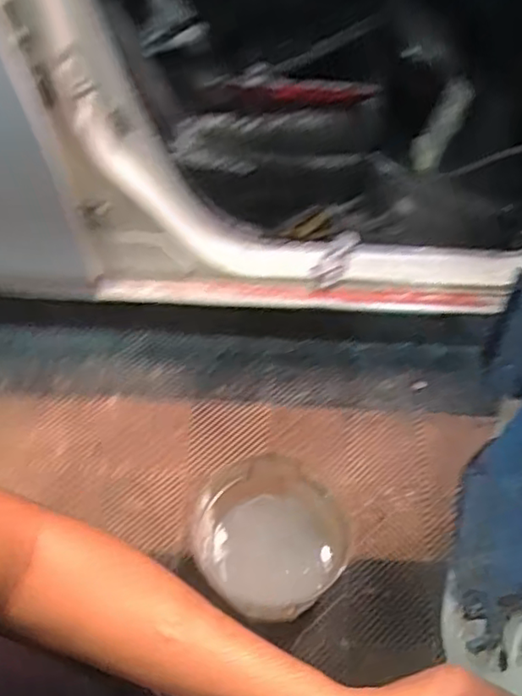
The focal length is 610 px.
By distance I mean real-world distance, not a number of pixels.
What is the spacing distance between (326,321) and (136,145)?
0.654 meters

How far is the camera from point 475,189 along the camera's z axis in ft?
4.474

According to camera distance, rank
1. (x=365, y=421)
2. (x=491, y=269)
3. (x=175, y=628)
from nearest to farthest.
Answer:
(x=175, y=628) < (x=491, y=269) < (x=365, y=421)

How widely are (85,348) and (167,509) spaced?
47.2cm

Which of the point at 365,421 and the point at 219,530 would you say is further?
the point at 365,421

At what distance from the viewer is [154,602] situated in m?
0.361

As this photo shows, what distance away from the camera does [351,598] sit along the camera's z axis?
129.7 centimetres

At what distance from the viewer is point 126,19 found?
111.5cm

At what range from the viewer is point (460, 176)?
135.2 centimetres

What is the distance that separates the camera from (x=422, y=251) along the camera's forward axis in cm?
139.5

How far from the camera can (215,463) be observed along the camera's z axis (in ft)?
4.770

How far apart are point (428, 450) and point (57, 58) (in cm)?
106.5

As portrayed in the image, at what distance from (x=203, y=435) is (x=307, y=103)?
72.4 centimetres

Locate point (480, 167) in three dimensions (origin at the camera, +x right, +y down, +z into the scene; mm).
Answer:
(450, -344, 1318)

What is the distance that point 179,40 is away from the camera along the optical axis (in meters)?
1.233

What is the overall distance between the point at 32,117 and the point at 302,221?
0.560 metres

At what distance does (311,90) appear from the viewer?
1.257 metres

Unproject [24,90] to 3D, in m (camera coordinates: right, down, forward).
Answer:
(-0.343, -0.359, 1.046)

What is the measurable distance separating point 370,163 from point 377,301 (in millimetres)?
279

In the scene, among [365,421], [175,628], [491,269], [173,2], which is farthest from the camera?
[365,421]

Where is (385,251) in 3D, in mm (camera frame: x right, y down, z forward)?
(277, -192, 1397)

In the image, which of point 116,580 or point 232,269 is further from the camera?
point 232,269

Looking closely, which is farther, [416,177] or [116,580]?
[416,177]
